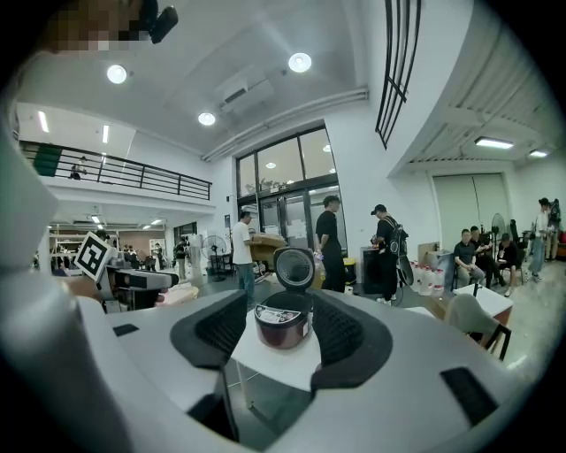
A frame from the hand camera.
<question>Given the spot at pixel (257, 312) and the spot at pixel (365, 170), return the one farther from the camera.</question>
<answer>The spot at pixel (365, 170)</answer>
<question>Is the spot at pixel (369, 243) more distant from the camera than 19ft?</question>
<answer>No</answer>
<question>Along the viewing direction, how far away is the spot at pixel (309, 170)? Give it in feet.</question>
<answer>Approx. 12.1ft</answer>
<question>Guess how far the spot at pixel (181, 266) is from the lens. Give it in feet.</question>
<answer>Approx. 13.9ft</answer>
